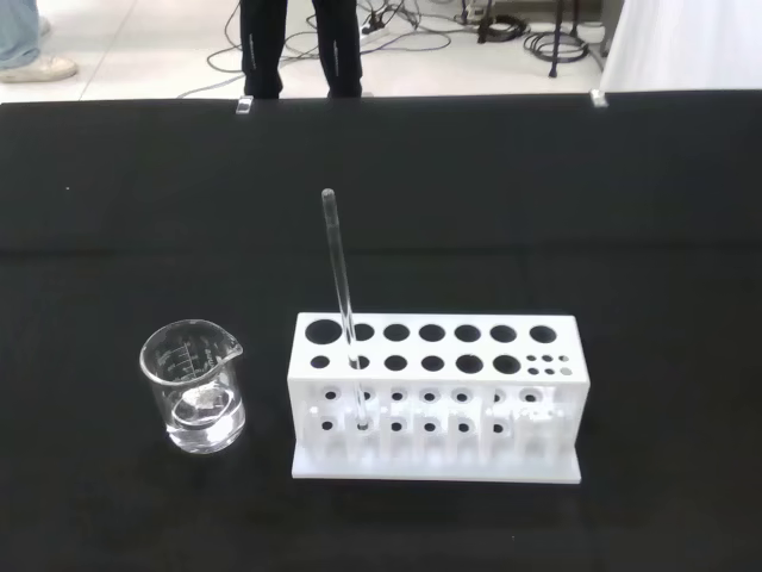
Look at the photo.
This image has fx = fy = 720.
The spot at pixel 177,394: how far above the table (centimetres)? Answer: 8.0
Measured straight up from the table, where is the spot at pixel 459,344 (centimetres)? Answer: 9.1
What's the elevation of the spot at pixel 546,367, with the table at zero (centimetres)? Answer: 8.9
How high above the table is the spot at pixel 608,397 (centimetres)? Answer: 0.0
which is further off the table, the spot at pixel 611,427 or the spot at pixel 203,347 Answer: spot at pixel 203,347
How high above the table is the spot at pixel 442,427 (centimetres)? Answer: 4.1
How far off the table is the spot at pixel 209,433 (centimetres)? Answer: 2.8
